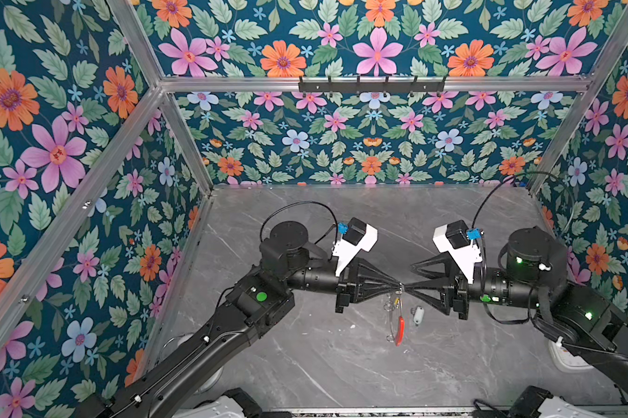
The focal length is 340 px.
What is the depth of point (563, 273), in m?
0.462
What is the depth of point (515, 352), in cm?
86.3
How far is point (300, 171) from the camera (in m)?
1.215
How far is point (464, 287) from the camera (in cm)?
50.2
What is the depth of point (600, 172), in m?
0.948
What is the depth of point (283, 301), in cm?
52.0
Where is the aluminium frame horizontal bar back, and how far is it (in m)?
(574, 85), 0.953 m
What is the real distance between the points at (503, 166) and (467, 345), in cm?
65.3
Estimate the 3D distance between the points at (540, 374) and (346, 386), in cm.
47.6
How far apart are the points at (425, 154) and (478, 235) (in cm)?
73.0
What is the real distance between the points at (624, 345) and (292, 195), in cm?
99.4
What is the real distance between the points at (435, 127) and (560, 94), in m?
0.360
